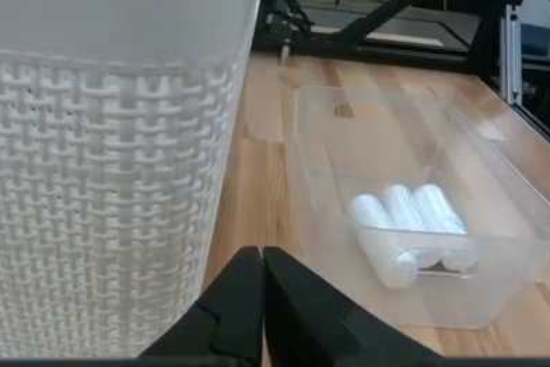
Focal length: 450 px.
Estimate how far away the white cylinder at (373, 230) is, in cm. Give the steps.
Real size ≈ 7.5 cm
Edges: (354, 200), (408, 286)
Size in pixels = √((408 - 354)² + (286 - 200)²) = 102 px
Depth = focal length · real size / size in pixels = 450 · 7.5 / 102 = 33.1 cm
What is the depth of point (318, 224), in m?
0.36
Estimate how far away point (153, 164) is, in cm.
11.0
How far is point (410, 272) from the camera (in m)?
0.31
